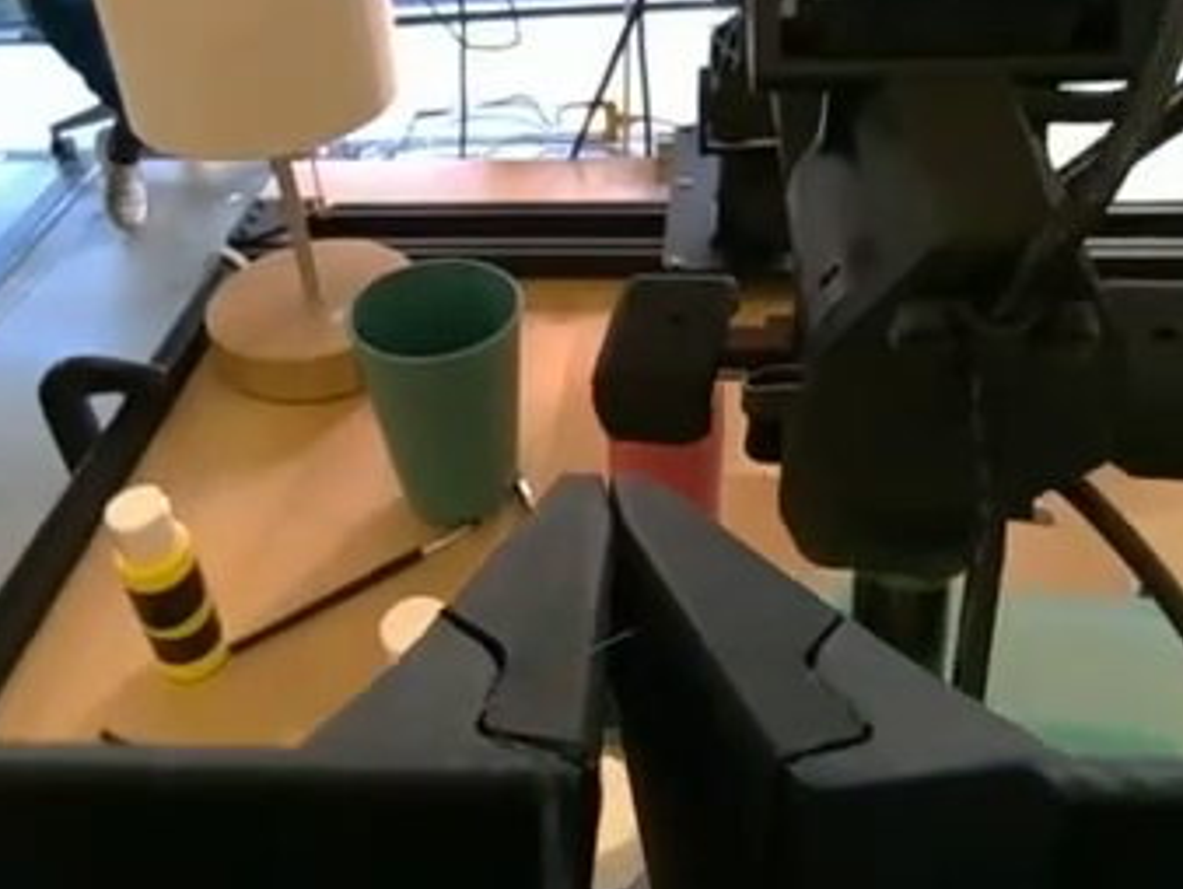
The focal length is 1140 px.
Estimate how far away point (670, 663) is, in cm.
7.8
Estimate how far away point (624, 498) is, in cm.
9.8
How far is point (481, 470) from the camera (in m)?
0.571
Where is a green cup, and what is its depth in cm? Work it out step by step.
Pixel: (439, 309)
Opposite edges: (435, 264), (435, 523)
Apparent size = 523 − 264 = 259 px
Actual size ≈ 13.4 cm
Depth = focal length × actual size / apparent size = 1140 × 13.4 / 259 = 59.0 cm
